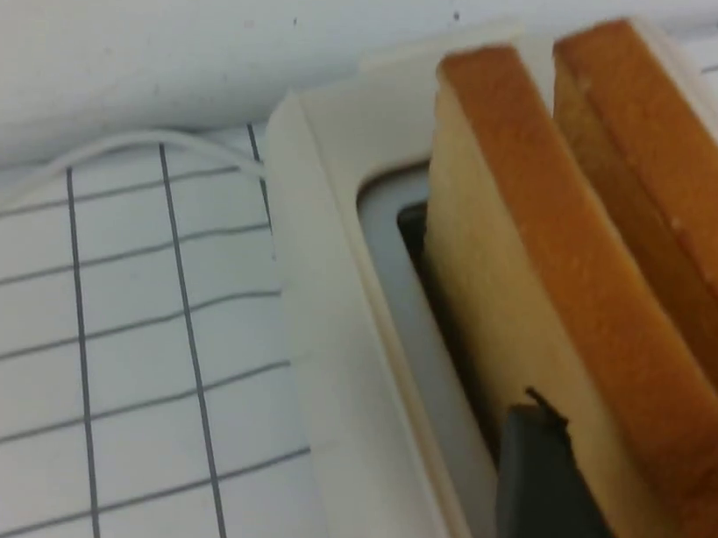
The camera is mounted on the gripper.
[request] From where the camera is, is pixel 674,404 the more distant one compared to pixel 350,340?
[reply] no
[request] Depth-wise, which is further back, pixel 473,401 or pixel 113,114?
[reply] pixel 113,114
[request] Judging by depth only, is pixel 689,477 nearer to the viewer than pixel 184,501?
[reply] yes
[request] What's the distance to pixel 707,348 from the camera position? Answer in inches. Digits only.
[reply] 5.6
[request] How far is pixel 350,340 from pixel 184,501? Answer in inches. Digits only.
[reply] 6.7
